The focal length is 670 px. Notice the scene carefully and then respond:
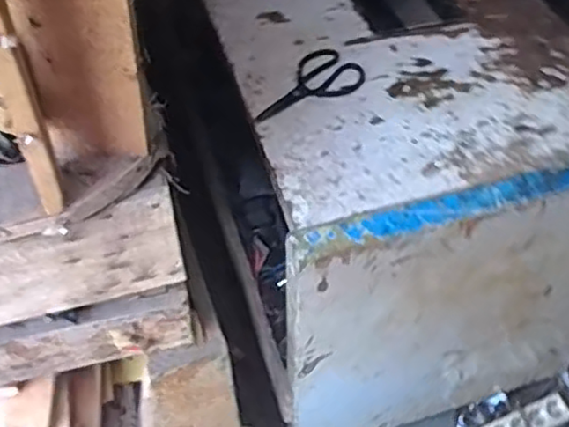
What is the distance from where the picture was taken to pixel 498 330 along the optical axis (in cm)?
111.8

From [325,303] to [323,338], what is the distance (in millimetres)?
101

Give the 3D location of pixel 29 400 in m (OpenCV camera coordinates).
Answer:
(-0.340, 0.249, 0.920)

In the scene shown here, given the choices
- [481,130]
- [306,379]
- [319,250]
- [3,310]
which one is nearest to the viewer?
[3,310]

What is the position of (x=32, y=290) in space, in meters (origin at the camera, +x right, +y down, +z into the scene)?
(-0.263, 0.080, 0.714)

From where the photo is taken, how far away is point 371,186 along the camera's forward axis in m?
0.881

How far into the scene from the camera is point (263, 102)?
980 millimetres

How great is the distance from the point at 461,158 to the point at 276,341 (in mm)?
457

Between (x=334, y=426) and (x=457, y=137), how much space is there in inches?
23.76

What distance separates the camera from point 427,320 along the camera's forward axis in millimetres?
1014

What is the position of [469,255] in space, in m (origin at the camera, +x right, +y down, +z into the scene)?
(0.251, 0.057, 0.902)

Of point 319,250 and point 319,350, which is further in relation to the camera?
point 319,350

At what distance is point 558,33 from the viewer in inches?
43.19

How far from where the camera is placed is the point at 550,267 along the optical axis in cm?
99.3

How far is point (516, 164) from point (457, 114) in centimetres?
12.0

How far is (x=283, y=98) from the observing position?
3.209ft

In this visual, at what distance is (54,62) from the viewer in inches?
22.77

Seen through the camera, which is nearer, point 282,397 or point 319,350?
point 319,350

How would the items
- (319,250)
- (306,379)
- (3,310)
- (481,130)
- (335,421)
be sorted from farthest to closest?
(335,421), (306,379), (481,130), (319,250), (3,310)

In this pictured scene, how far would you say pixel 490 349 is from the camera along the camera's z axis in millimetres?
1177

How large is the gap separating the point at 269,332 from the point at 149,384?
0.363 meters

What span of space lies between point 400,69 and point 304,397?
0.540m

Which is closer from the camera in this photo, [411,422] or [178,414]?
[178,414]
